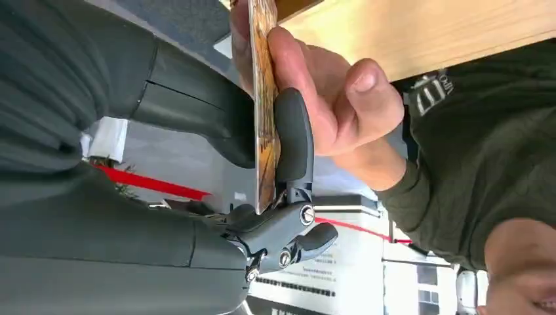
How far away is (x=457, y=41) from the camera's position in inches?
17.14

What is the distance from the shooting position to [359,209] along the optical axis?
5.33 metres

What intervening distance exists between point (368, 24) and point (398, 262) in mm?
6170

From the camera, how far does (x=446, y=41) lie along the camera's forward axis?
0.43 m

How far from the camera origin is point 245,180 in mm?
1335

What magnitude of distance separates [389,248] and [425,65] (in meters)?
6.06

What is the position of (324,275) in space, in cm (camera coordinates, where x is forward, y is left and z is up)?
(528.6, -85.3, -216.5)

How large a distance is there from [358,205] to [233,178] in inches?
176.55

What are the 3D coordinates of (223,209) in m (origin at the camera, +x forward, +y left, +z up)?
(1.197, 0.230, -0.209)

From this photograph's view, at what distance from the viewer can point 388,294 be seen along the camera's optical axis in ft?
18.42

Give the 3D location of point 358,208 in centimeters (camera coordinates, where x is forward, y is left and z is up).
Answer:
(534.4, -150.2, -92.3)

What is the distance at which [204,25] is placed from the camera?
4.841 feet

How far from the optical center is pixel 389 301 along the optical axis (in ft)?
18.28

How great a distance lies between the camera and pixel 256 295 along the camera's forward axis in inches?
232.51

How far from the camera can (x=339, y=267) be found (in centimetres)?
517.9
